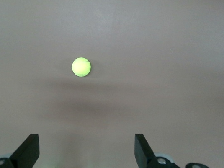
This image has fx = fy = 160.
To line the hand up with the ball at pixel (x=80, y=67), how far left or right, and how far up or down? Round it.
5 cm left and 5 cm up in the gripper's frame.
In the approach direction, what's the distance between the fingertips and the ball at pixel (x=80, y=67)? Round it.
Approx. 39 cm.
